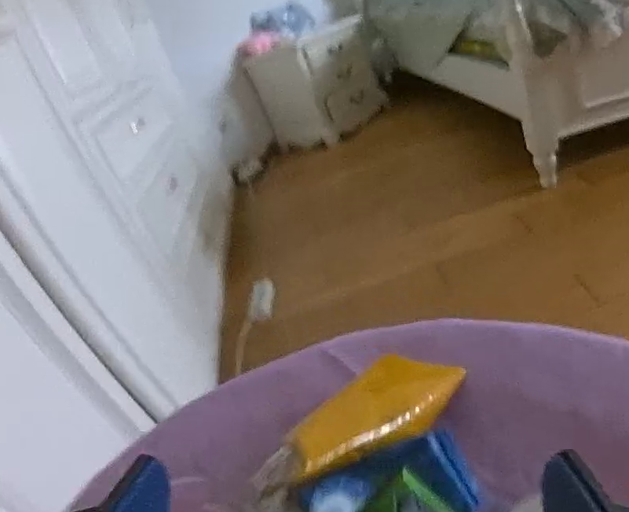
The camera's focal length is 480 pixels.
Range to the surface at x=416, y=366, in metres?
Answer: 0.294 metres
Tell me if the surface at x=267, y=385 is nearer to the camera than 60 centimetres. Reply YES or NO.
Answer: YES
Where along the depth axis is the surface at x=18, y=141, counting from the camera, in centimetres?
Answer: 74.1 centimetres
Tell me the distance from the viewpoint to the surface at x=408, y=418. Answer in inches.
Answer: 9.7 inches
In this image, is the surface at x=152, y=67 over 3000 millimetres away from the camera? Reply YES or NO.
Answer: NO
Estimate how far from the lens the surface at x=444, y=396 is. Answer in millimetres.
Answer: 270 millimetres
